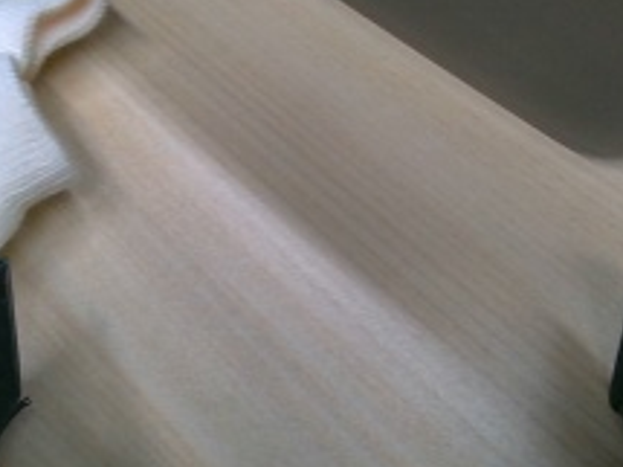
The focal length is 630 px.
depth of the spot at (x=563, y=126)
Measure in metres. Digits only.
0.118
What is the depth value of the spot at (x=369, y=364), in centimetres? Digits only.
10.0
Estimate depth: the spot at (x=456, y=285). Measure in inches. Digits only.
4.2
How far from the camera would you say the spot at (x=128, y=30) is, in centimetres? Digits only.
12.9
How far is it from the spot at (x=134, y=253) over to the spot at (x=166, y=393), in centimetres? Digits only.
2.5
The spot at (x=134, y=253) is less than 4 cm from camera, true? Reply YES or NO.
NO.
